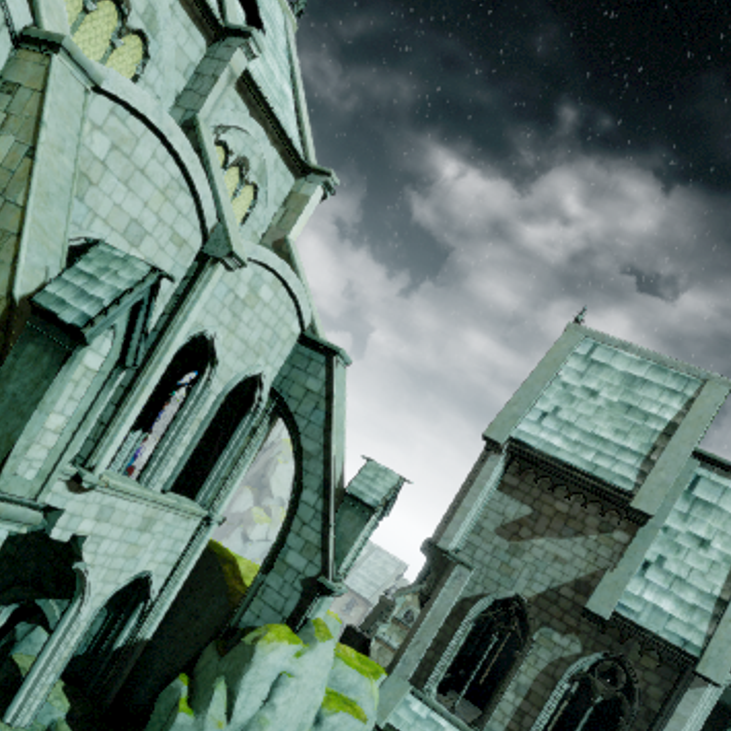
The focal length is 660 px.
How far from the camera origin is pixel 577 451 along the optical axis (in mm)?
22133

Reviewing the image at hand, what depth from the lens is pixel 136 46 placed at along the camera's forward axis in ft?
62.0

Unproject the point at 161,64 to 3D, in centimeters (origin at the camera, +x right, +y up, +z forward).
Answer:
(-518, 743, 1683)

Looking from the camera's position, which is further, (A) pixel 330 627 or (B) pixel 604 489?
(B) pixel 604 489

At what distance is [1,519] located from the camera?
291 inches

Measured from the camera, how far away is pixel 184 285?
15.3 m

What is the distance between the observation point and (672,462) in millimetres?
21575

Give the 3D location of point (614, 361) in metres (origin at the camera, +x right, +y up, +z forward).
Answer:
(8.49, -0.02, 24.71)

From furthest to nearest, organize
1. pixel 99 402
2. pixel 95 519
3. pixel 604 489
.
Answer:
pixel 604 489, pixel 95 519, pixel 99 402

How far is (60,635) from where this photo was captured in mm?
16134

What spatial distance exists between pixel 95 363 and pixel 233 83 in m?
12.2

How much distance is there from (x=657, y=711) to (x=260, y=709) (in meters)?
11.4

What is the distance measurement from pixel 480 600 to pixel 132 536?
37.1ft

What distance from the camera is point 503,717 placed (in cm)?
1995

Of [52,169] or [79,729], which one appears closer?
[52,169]

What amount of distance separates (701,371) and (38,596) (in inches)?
926

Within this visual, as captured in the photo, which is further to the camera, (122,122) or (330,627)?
(330,627)

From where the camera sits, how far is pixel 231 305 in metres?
17.3

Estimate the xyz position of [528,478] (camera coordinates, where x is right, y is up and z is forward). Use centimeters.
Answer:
(523, -385, 2248)

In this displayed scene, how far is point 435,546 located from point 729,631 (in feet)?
27.5

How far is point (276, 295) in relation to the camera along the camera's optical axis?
61.6ft

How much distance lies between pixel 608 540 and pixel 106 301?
59.5ft

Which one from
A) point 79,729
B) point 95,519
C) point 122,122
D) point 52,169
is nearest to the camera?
point 52,169
